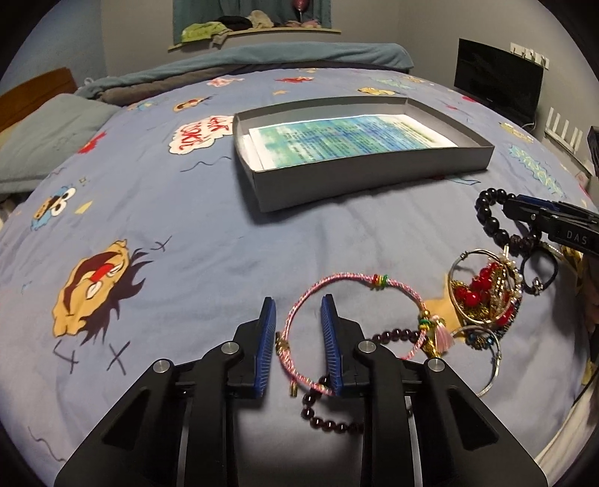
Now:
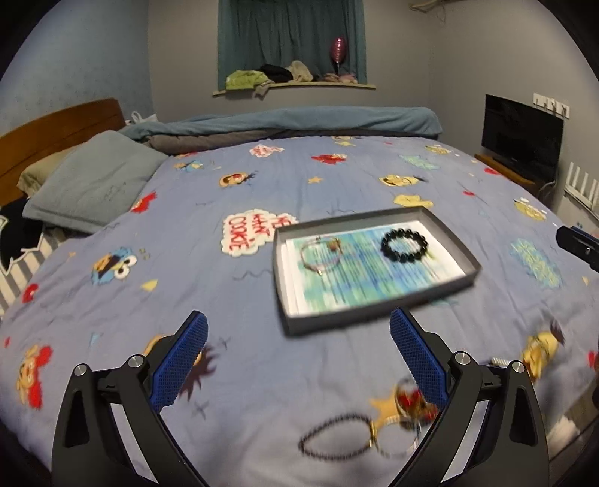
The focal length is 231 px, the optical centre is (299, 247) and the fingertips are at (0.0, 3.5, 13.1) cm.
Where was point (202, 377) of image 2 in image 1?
[123, 301]
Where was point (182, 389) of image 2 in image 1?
[94, 330]
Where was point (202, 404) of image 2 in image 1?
[120, 348]
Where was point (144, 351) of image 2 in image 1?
[67, 284]
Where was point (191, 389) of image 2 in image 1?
[107, 324]
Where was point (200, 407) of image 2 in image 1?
[116, 354]
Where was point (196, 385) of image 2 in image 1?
[114, 314]
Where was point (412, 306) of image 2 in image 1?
[427, 178]
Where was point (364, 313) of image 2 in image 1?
[369, 175]
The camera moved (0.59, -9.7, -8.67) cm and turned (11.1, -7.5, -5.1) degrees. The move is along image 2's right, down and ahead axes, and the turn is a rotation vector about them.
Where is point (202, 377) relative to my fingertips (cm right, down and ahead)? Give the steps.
Match in image 1: (123, 301)
Lens distortion: too large to triangulate
Estimated depth ≈ 20.8 cm
Right of the camera ≈ -10.7 cm
Down from the camera ≈ 14.3 cm
From the fingertips = (right, down, depth) - fingertips = (-10.7, 14.3, 20.8) - (0.0, 3.5, 13.1) = (-10.7, 10.8, 7.7) cm
Would closing now pinch that exact spot? no
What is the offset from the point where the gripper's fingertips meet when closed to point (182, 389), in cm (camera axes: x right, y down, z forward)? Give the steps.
Match in image 1: (94, 330)
Lens distortion: too large to triangulate
Estimated depth ≈ 19.3 cm
Right of the camera ≈ -12.8 cm
Down from the camera ≈ 15.5 cm
From the fingertips = (right, down, depth) - fingertips = (-12.8, 15.5, 19.3) - (0.0, 3.5, 13.1) = (-12.8, 12.0, 6.2) cm
Would closing now pinch that exact spot? no
